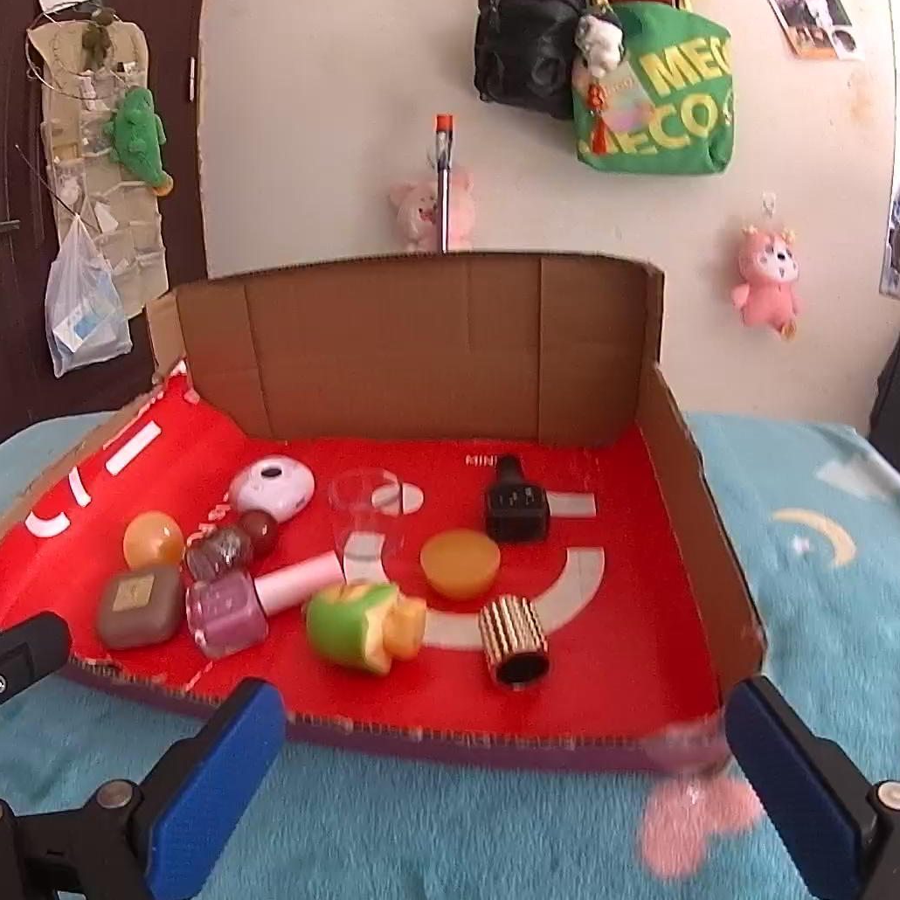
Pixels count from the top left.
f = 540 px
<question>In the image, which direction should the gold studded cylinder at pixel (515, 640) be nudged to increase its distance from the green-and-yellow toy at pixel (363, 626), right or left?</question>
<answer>Right.</answer>
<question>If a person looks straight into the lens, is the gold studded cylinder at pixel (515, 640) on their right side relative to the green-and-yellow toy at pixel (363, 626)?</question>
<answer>No.</answer>
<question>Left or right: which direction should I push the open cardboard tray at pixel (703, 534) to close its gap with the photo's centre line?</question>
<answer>Left.</answer>
